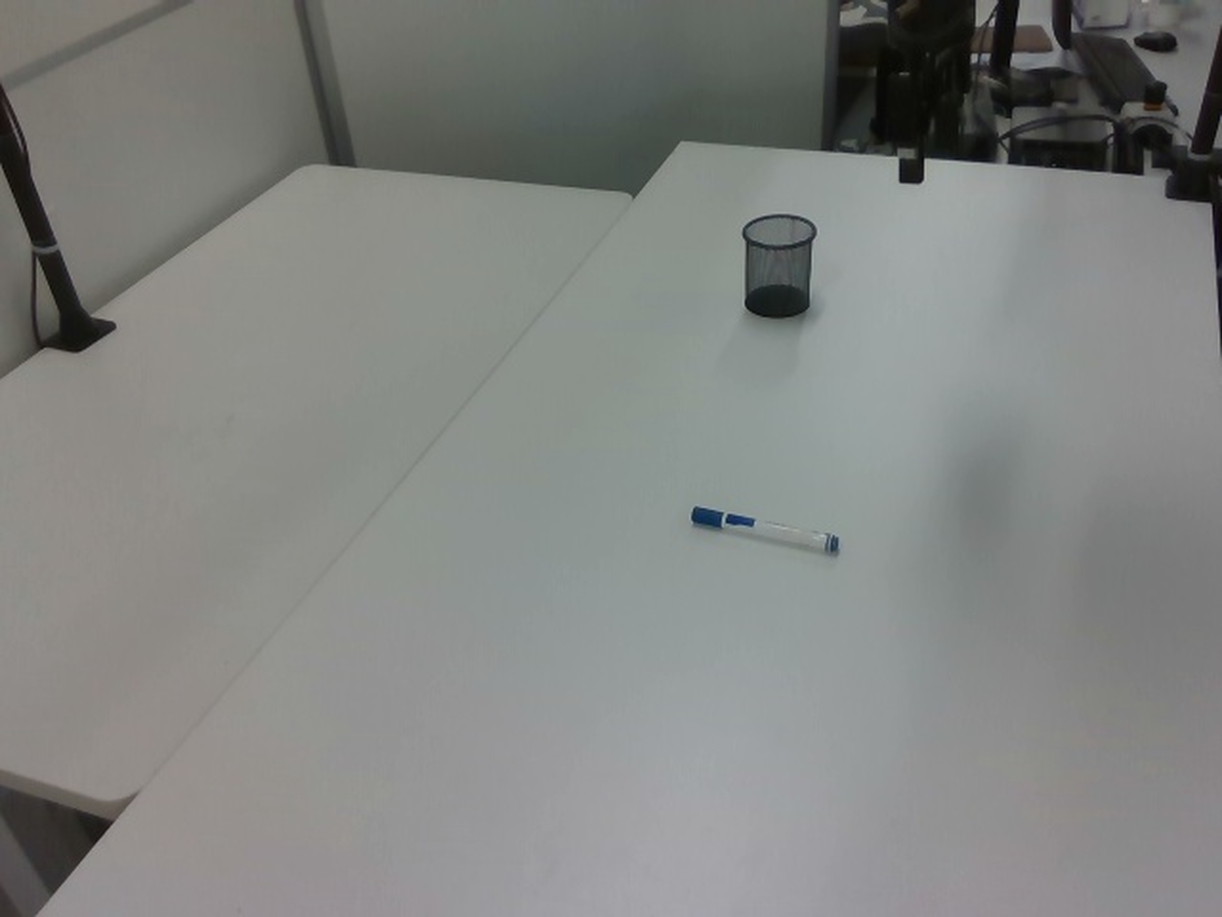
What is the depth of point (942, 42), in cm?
99.7
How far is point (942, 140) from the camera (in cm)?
111.9
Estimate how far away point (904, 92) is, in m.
1.00
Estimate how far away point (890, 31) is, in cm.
102.0
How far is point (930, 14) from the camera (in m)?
0.98
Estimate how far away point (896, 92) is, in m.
1.00
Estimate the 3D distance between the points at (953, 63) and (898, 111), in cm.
8.5
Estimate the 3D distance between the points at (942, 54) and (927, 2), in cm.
6.3
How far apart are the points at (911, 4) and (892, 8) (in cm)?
2.0
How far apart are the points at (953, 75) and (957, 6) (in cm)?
7.5
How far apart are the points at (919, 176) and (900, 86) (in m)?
0.09
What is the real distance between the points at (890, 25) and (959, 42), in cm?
6.1
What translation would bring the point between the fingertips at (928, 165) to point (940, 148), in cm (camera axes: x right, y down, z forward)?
1.9, -2.4, 3.0
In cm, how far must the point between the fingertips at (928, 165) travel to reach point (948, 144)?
4.4
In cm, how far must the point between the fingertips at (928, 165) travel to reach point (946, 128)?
4.8
